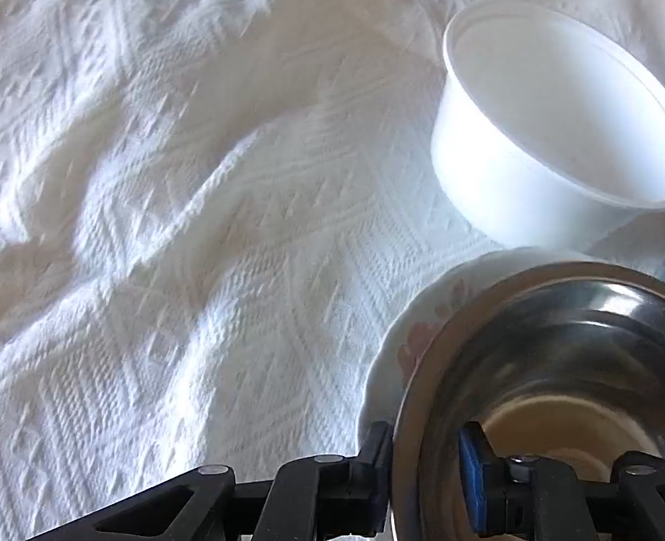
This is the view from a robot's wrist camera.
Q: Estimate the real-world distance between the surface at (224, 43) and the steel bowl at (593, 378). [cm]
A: Looks like 22.7 cm.
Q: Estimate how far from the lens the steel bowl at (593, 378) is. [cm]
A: Its depth is about 17.9 cm.
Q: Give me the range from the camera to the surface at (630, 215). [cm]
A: That's 20.9 cm.
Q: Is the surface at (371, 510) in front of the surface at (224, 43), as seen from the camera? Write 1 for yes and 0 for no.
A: 1
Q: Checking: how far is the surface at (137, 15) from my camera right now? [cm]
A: I'd say 24.7 cm.
